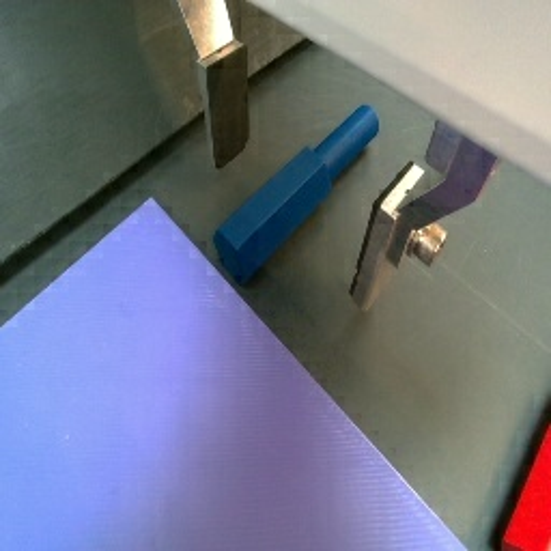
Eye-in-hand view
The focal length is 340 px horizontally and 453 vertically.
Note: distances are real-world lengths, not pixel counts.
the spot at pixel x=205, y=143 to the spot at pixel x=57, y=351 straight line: 13.4 centimetres
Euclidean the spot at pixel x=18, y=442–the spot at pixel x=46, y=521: 1.4 centimetres
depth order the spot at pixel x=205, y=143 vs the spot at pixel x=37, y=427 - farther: The spot at pixel x=205, y=143
